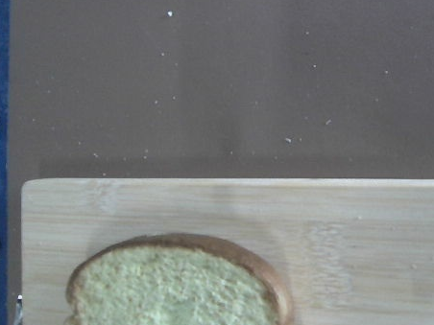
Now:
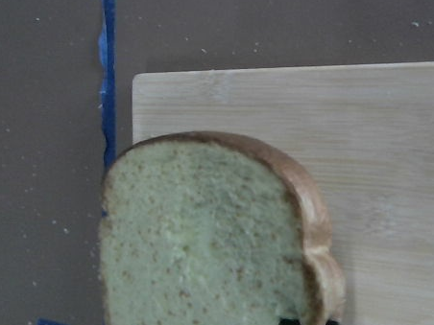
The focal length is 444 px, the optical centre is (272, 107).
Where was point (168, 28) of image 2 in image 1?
[61, 131]
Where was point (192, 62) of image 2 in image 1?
[84, 166]
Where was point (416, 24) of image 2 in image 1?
[289, 140]
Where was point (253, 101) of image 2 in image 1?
[138, 212]
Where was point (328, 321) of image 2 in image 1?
out of view
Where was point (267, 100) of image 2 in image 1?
[152, 211]
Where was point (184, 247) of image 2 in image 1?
out of view
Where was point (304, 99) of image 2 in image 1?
[186, 212]
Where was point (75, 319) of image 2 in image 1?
out of view
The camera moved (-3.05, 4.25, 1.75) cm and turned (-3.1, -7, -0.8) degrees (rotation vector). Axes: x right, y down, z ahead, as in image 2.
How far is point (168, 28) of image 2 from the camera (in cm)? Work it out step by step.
In image 1: (61, 131)
Lens distortion: small
Without the rotation = (61, 131) rotated by (3.1, 7, 0.8) degrees = (124, 104)
Parallax in y = 104 - 28 = 76 px
Pixels from centre = 104 - 107 = -3 px
Depth = (focal length × move down - pixels from centre × move ahead) / parallax = (444 × 4.25 - (-3) × 1.75) / 76 = (1887 - (-5.25)) / 76 = 1892.25 / 76 = 24.9 cm
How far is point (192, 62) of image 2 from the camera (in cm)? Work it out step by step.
In image 1: (84, 166)
Lens distortion: small
Without the rotation = (84, 166) rotated by (3.1, 7, 0.8) degrees = (145, 138)
Parallax in y = 138 - 62 = 76 px
Pixels from centre = 138 - 107 = 31 px
Depth = (focal length × move down - pixels from centre × move ahead) / parallax = (444 × 4.25 - 31 × 1.75) / 76 = (1887 - 54.25) / 76 = 1832.75 / 76 = 24.1 cm
